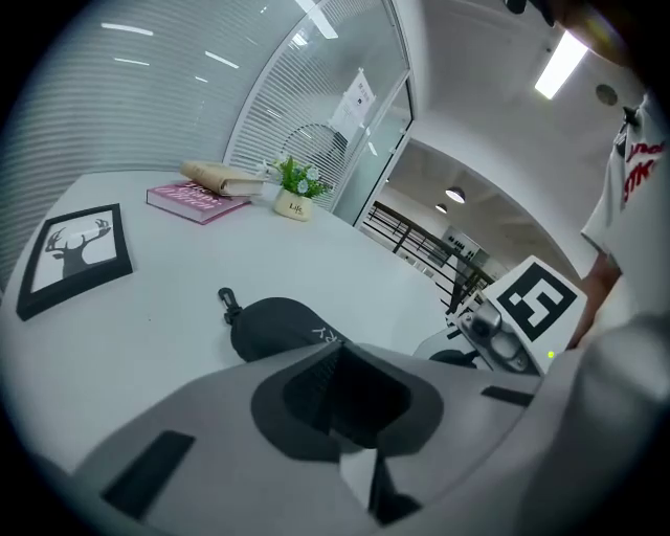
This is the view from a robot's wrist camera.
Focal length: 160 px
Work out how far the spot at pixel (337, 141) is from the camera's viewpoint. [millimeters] Its depth is about 980 millimeters.
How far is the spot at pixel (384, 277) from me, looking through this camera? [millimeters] About 424 millimeters from the camera.
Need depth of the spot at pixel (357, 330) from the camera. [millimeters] I'd say 211 millimeters.
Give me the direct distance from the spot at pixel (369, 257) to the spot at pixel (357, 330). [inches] I get 13.3 inches.
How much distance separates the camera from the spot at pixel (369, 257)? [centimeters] Depth: 51.8 centimeters.
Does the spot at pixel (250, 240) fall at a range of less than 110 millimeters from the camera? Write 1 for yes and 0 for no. 0
